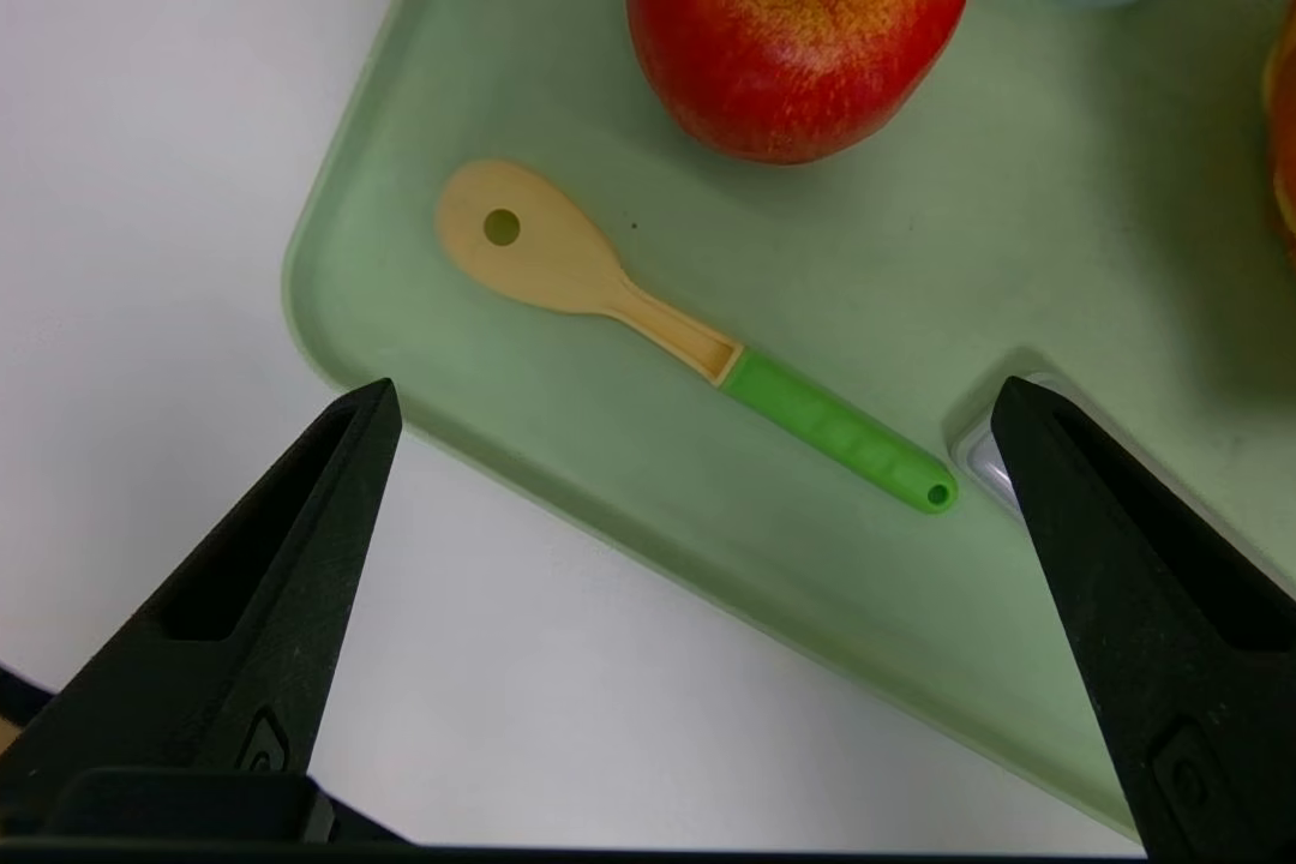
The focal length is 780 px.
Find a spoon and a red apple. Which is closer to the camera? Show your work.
Spoon: at (679, 343), depth ≈ 22.6 cm
Red apple: at (795, 67), depth ≈ 15.7 cm
Depths: 15.7 < 22.6
Answer: red apple
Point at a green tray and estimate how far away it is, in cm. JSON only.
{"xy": [595, 469], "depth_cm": 24.3}
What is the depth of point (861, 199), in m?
0.219
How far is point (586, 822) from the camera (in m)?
0.266
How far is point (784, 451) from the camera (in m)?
0.235
